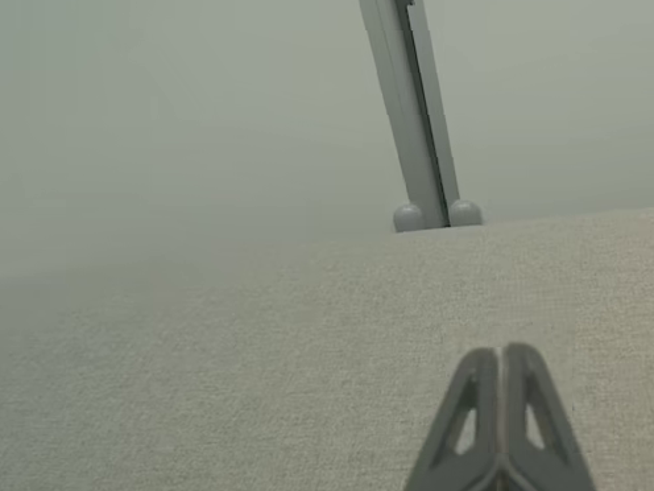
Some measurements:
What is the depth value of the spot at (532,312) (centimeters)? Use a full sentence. The camera is separated from the spot at (532,312) by 34.7 centimetres.
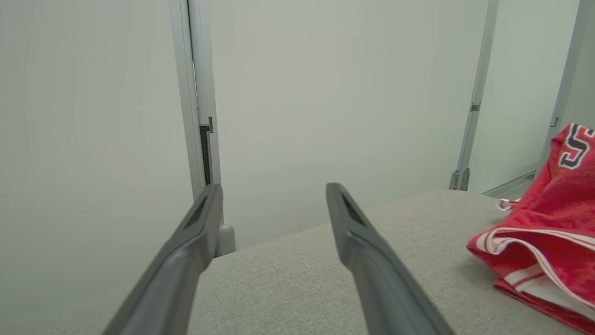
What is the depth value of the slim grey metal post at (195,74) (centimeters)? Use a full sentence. The camera is separated from the slim grey metal post at (195,74) by 52.4 centimetres.
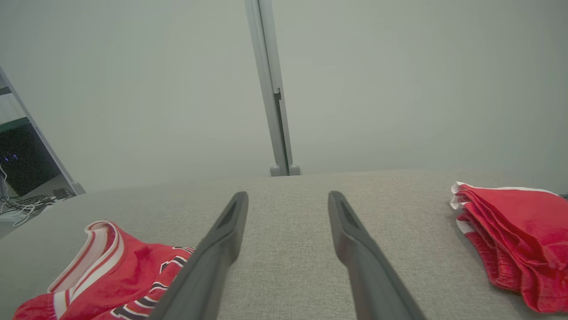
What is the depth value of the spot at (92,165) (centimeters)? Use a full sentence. The camera is separated from the spot at (92,165) by 95.1 centimetres.
